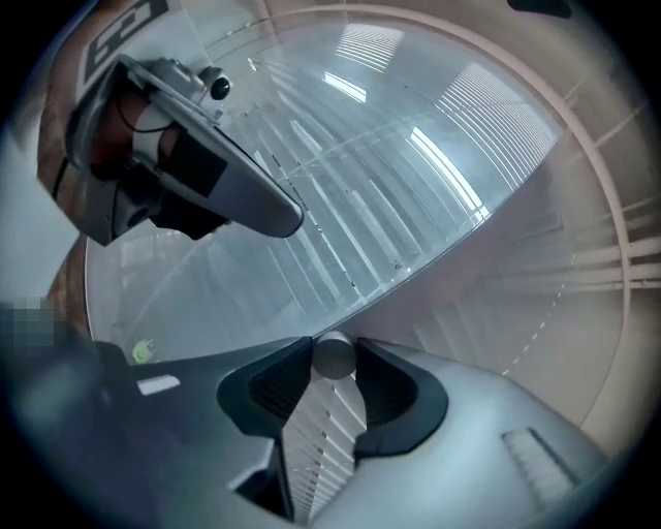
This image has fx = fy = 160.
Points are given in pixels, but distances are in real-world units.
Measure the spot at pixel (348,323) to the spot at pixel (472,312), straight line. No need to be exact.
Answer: roughly 146 millimeters
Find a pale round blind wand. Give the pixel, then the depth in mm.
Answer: (333,354), 98 millimeters
